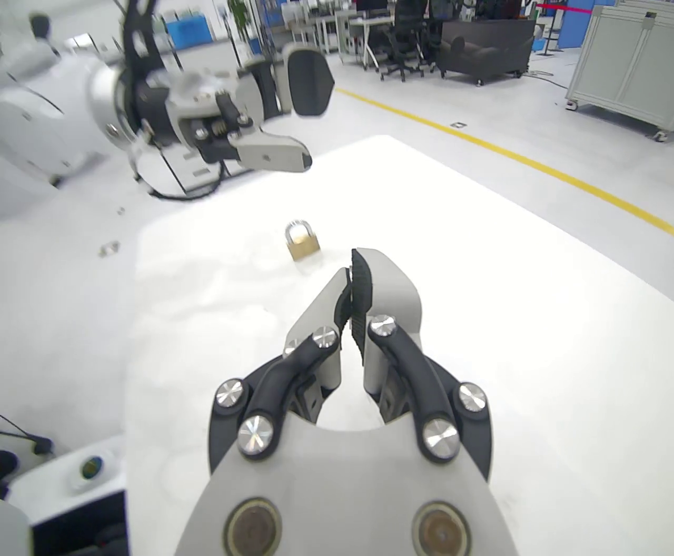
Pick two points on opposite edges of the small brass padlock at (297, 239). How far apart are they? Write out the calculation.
Real span ≈ 4.4 cm
Edges: (286, 244), (314, 233)
Span in pixels = √((314 - 286)² + (244 - 233)²) = 30 px
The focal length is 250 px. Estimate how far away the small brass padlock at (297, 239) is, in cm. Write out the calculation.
Distance = focal length × real span / span in pixels = 250 × 4.4 / 30 = 36.7 cm
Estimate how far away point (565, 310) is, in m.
0.262
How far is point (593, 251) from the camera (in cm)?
31.0
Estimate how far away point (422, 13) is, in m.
3.223
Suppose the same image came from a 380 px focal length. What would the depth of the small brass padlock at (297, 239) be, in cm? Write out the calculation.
Distance = focal length × real span / span in pixels = 380 × 4.4 / 30 = 55.7 cm
